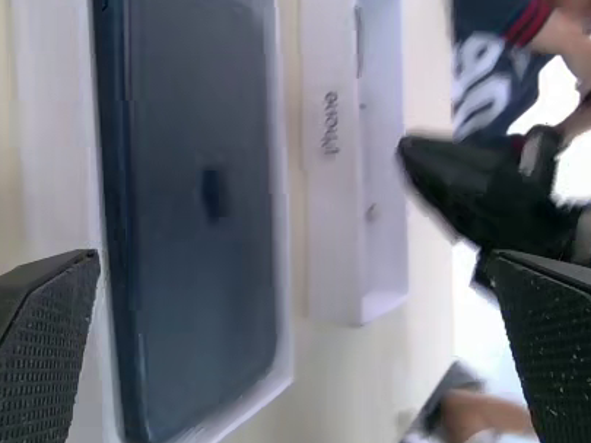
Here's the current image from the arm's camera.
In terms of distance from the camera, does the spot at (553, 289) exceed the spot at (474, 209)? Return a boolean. false
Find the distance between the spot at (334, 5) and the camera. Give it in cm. roughly 28 centimeters
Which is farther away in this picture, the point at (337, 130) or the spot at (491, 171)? the point at (337, 130)
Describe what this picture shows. A blurry view between two textured black gripper pads shows a white-edged tray with a dark inside, a narrow white iPhone box on a pale surface, and a black device and people off to the right.
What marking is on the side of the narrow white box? The word "iPhone" is printed on it in dark letters.
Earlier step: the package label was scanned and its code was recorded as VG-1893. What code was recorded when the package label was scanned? The recorded code was VG-1893.
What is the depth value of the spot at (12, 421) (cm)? roughly 6 centimeters
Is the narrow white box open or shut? open
